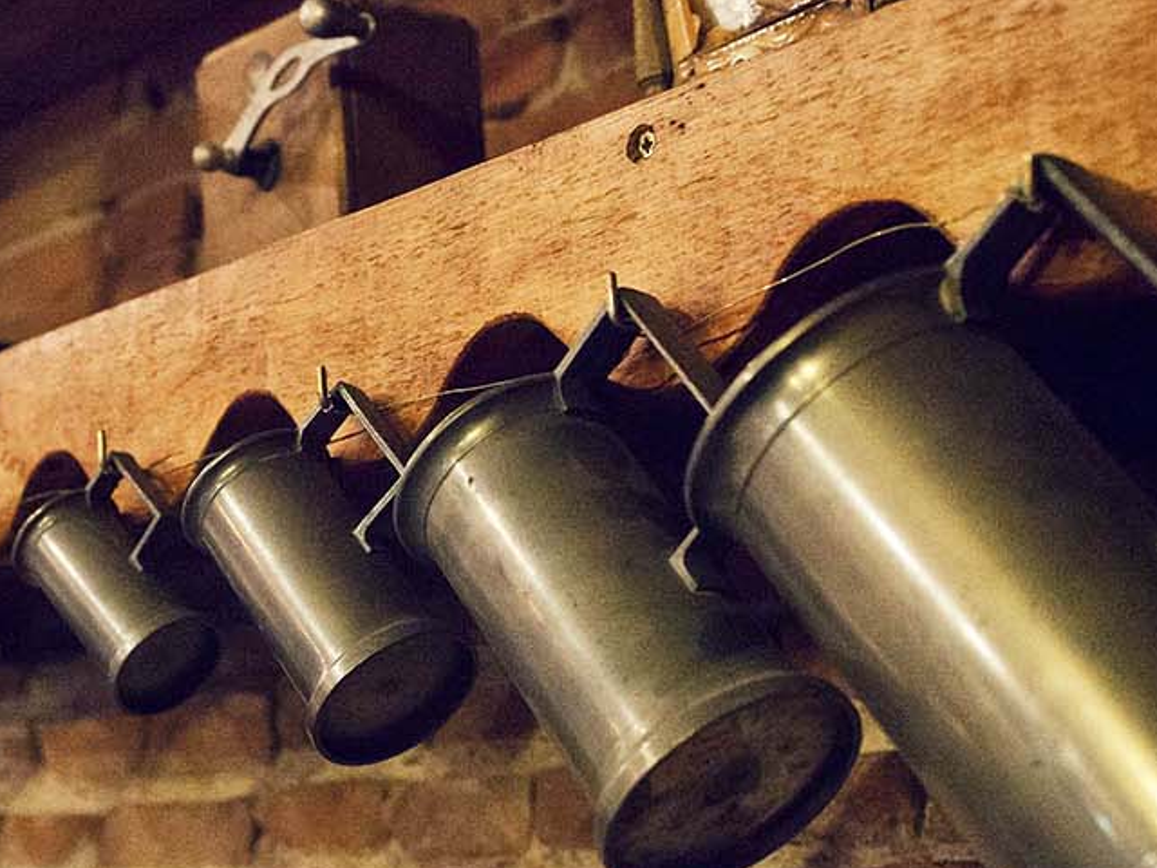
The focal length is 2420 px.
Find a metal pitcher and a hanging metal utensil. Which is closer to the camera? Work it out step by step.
Metal pitcher: at (1067, 639), depth ~ 58.4 cm
Hanging metal utensil: at (617, 633), depth ~ 67.9 cm
Compare the depths: 58.4 < 67.9
Closer: metal pitcher
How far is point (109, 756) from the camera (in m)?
1.270
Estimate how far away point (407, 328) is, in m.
0.802
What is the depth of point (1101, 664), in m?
0.579
